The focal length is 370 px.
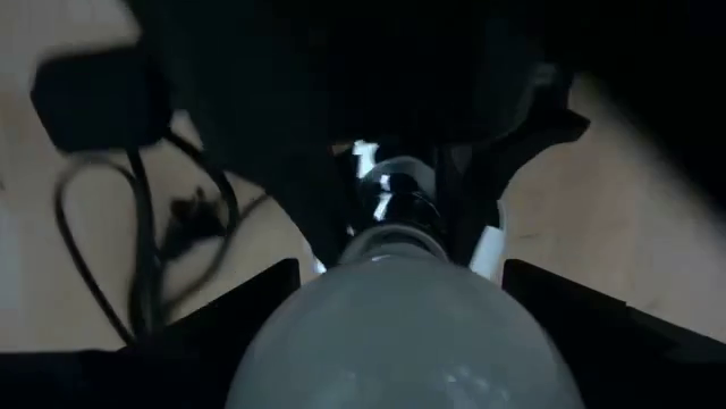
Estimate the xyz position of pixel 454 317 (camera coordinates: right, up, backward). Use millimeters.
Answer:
(14, -17, -57)

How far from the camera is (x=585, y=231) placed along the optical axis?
188mm

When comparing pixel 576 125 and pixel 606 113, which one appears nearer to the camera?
pixel 576 125

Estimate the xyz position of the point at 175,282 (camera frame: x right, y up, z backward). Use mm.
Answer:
(-110, -44, -212)

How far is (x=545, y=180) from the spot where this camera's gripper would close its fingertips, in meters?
0.115

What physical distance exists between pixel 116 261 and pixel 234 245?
7.3cm

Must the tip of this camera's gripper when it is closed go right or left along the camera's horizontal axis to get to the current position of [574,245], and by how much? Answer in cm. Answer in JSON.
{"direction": "right", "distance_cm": 9.9}

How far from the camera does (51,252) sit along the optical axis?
21.4 centimetres

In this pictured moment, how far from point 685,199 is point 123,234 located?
299mm

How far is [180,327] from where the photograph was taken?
0.064 m

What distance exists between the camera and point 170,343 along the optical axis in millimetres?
58

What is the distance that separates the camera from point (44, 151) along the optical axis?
201 millimetres

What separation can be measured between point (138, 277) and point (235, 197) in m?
0.078

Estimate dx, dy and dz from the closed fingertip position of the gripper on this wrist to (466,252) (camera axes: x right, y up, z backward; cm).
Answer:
(2.4, 0.3, -1.4)

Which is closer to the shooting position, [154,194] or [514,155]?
[514,155]

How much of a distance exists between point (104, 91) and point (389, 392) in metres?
0.094

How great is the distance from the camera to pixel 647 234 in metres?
0.186

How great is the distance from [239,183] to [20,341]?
0.178 meters

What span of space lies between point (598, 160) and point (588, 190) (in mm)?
15

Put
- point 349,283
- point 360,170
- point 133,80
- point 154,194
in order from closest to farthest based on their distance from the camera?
1. point 349,283
2. point 133,80
3. point 360,170
4. point 154,194

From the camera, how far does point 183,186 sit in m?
0.200

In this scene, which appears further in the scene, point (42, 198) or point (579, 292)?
point (42, 198)

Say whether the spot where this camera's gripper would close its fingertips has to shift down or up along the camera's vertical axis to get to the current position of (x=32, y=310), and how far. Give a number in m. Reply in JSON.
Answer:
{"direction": "down", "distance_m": 0.045}

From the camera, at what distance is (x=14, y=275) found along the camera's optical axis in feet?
0.717

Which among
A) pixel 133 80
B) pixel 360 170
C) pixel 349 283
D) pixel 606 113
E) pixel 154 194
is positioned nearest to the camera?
pixel 349 283

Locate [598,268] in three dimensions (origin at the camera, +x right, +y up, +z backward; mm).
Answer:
(123, -33, -191)

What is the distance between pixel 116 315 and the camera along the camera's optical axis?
0.718 feet
